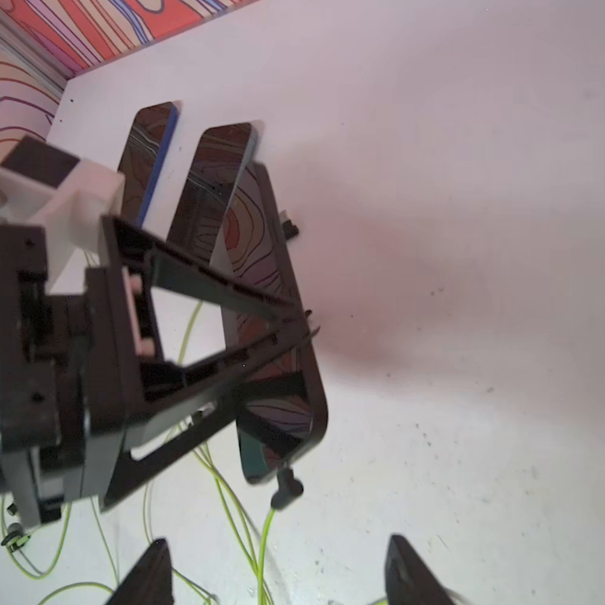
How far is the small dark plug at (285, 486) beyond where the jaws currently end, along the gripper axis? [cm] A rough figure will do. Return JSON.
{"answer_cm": 6}
